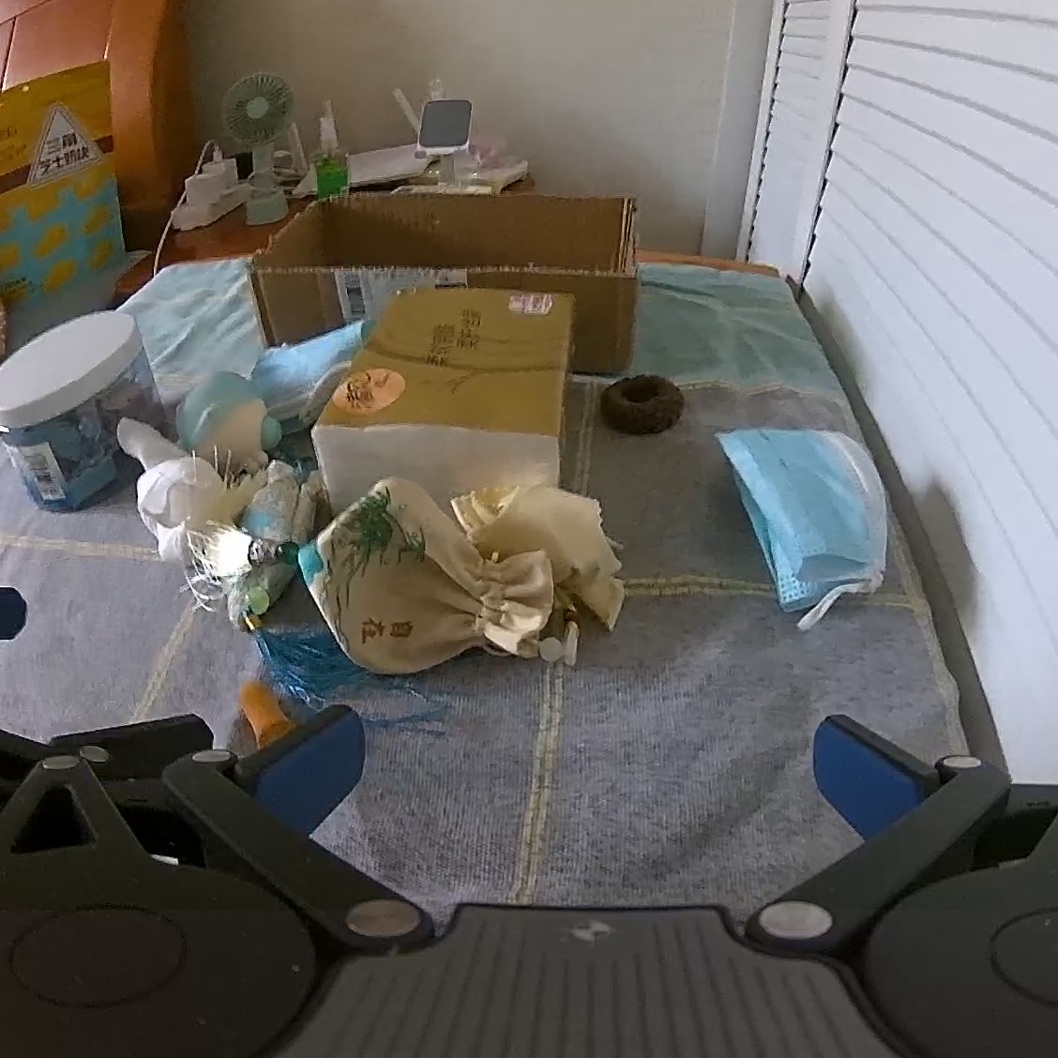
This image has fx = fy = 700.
(1) Given that the small blue plush won't move, must the white-lidded jar go left or right to reach it?
Solution: Right.
(2) quick depth q: does the open cardboard box at <447, 279> need to go farther from the cam or closer to the cam to get to the cream drawstring pouch?
Solution: Closer.
(3) In this photo, which way must the open cardboard box at <447, 279> travel vertically to reach the cream drawstring pouch: up or down?
Solution: Down.
(4) Which way, right or left, should the white sock be shifted to be centred horizontally in the image?
Solution: Right.
(5) The open cardboard box at <447, 279> is where the white sock has to end up. Which way does it move, left or right?
Solution: Right.
